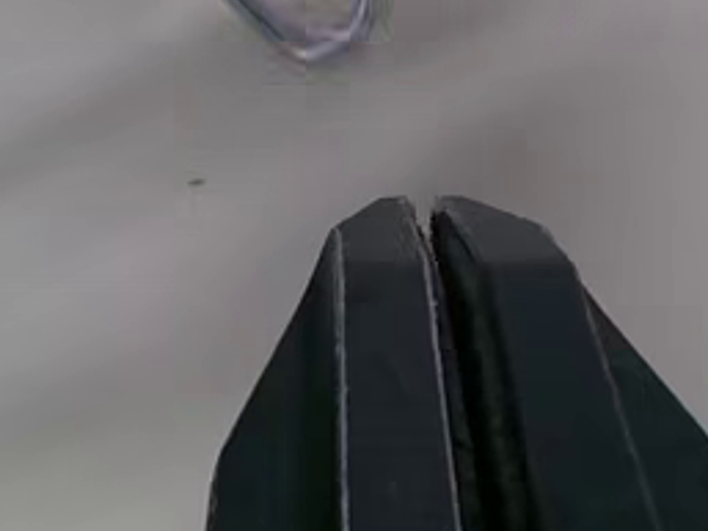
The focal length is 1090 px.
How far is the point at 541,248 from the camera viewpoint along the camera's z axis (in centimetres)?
8.0

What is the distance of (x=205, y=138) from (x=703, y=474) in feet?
0.324

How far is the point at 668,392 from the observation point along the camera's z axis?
0.071m

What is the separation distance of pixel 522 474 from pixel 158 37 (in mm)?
108

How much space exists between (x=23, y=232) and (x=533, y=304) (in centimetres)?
9.2

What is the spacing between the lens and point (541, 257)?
79 mm

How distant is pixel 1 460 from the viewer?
0.135 meters

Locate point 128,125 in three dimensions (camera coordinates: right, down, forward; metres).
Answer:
(-0.032, -0.020, 0.152)

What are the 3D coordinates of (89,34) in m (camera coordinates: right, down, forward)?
(-0.038, -0.034, 0.155)

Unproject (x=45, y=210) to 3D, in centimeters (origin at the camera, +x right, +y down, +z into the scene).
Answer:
(-4.2, -0.8, 14.8)

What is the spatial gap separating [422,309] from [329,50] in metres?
0.087

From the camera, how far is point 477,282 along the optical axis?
77 mm

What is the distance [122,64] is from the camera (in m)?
0.154

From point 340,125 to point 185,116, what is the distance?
0.022 metres

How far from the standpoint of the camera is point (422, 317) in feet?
0.245

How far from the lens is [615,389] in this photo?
0.229ft

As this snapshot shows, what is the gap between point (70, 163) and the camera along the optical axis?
0.492ft
